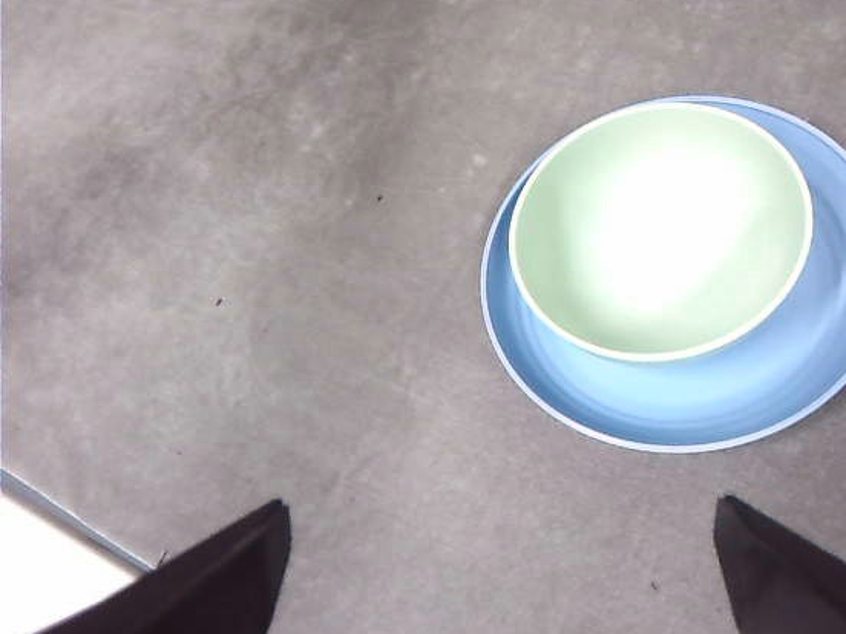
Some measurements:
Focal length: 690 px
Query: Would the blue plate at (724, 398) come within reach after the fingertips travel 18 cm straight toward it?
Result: no
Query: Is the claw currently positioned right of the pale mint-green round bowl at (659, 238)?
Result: no
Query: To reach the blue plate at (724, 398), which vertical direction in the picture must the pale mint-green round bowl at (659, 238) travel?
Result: down
